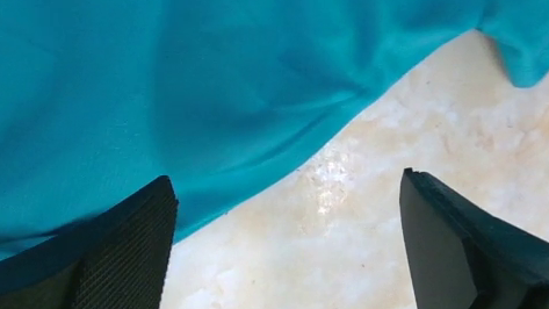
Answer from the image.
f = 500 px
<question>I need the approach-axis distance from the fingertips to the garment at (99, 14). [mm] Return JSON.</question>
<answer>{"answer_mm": 67}</answer>
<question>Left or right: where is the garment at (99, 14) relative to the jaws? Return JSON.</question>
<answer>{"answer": "left"}</answer>
